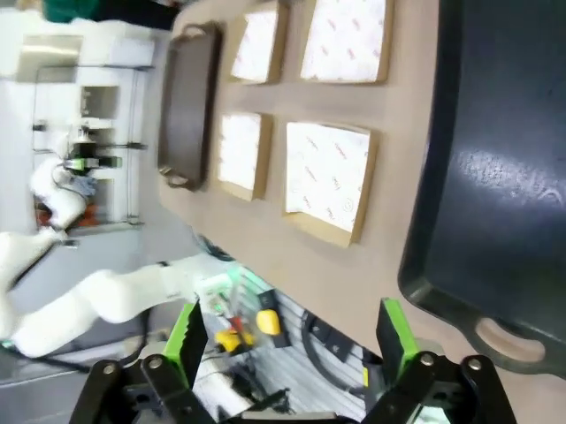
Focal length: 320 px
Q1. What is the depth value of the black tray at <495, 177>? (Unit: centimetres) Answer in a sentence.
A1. From where the picture was taken, the black tray at <495, 177> is about 25.9 centimetres away.

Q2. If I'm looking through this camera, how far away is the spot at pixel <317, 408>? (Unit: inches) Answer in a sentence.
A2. The z-distance from the camera to the spot at pixel <317, 408> is 27.4 inches.

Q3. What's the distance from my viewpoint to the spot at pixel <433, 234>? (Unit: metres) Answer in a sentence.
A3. The camera is separated from the spot at pixel <433, 234> by 0.316 metres.

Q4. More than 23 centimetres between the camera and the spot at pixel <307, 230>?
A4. Yes

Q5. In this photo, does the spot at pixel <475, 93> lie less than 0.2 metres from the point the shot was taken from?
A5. No

